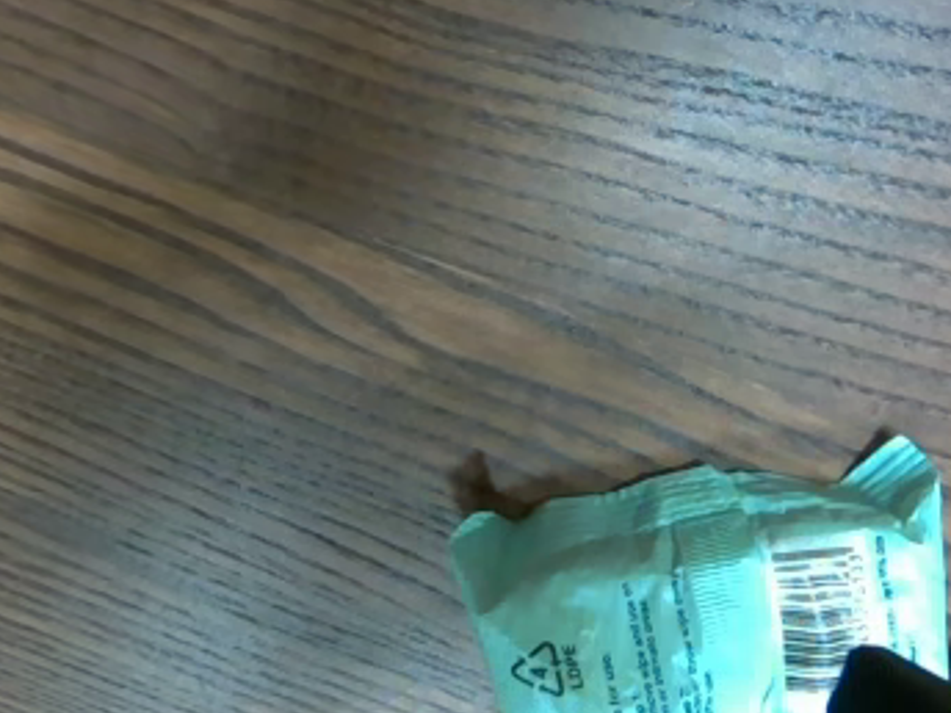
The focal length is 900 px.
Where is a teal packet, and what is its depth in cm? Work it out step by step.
Location: (678, 601)
Edge pixels: (501, 706), (944, 641)
Apparent size = sqrt((944 - 501)^2 + (706 - 641)^2) = 448 px
Real size ≈ 7.3 cm
Distance from the camera = focal length * real size / apparent size = 900 * 7.3 / 448 = 14.7 cm
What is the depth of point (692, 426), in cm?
15.9
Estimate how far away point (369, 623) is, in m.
0.18
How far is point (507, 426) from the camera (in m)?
0.16
